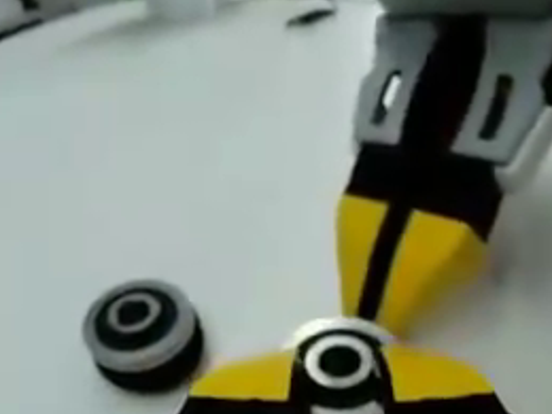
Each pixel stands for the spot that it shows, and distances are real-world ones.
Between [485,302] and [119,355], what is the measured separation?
13.6 cm

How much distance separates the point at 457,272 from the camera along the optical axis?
138 millimetres

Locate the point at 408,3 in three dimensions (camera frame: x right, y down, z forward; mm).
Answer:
(50, -78, 156)

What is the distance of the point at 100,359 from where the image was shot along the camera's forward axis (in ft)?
0.45

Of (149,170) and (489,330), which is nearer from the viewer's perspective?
(489,330)

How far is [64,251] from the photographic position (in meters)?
0.22

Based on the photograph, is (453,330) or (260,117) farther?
(260,117)

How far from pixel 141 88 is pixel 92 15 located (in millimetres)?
795

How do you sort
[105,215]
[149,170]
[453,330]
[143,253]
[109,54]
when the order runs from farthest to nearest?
[109,54]
[149,170]
[105,215]
[143,253]
[453,330]

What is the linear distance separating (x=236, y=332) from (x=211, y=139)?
0.18m

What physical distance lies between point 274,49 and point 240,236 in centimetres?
35.6

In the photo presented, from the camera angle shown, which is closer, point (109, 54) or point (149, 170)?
point (149, 170)

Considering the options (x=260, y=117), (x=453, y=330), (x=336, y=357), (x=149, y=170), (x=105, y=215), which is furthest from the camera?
(x=260, y=117)

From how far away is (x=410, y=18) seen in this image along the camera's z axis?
0.552 ft

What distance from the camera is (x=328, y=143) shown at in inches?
11.55

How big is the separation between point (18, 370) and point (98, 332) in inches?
1.93

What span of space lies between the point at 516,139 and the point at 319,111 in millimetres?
221

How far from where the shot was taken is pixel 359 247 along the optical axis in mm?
153

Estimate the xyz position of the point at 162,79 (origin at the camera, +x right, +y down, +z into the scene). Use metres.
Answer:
(-0.123, -0.131, 0.455)

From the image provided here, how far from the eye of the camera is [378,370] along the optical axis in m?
0.12

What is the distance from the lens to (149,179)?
0.27 metres

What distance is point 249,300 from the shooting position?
18.2 cm

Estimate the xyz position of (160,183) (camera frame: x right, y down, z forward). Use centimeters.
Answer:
(-7.1, -1.3, 26.9)
